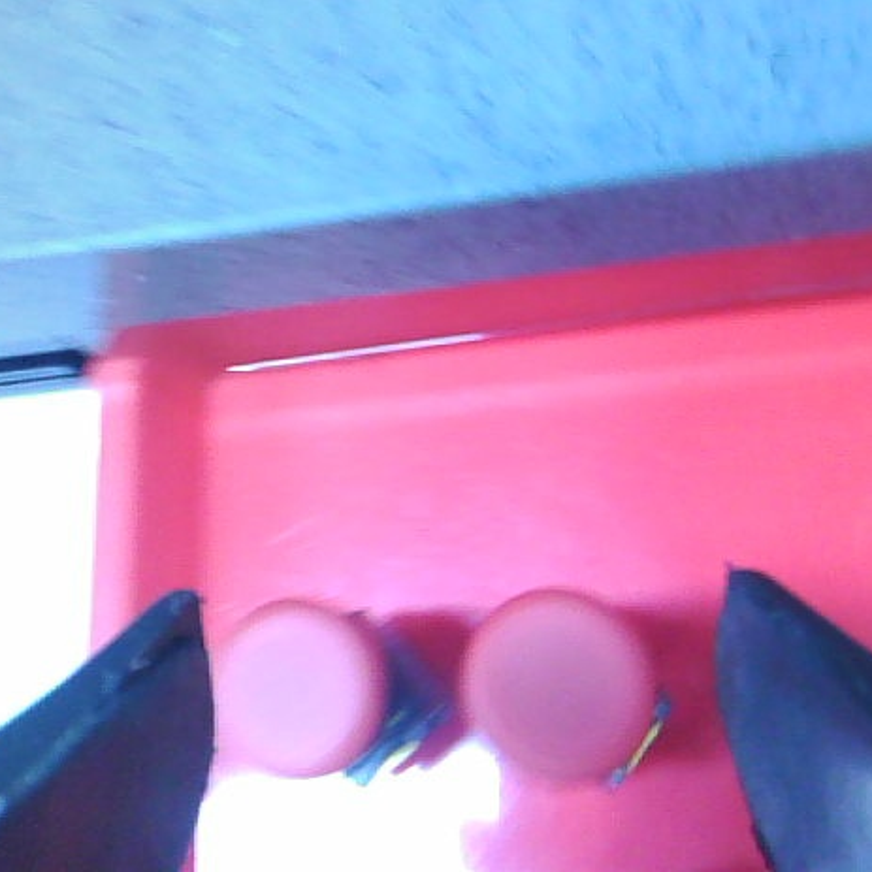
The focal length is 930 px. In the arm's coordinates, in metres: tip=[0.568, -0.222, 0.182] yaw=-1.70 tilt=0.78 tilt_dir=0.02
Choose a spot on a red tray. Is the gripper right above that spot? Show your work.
Red tray: pixel (613, 430)
Spot straight below the gripper: (533, 708)
Offset right in the picture: about 0.022 m
Offset up in the picture: about 0.085 m
Picture right, in the arm's axes = (cos(yaw), sin(yaw)) = (cos(-1.70), sin(-1.70)) = (-0.129, -0.992)
Picture up, in the arm's axes = (-sin(yaw), cos(yaw)) = (0.992, -0.129)
Move = offset right * picture right + offset up * picture up = 0.022 * (-0.129, -0.992) + 0.085 * (0.992, -0.129) = (0.081, -0.033) m
New position = tip + move = (0.568, -0.222) + (0.081, -0.033) = (0.649, -0.255) m
Length of the move = sqrt(0.081^2 + (-0.033)^2) = 0.087 m
Lined up (within 0.02 m)? 0.087 >= 0.02, so no
